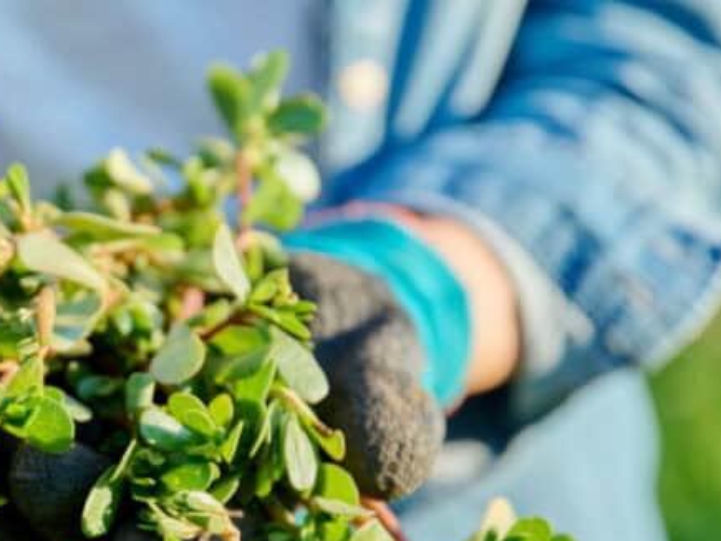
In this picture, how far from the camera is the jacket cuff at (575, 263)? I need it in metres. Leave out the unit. 0.994
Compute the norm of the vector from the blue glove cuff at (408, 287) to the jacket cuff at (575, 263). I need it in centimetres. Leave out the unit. 7.8
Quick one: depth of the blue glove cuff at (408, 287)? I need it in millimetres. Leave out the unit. 953
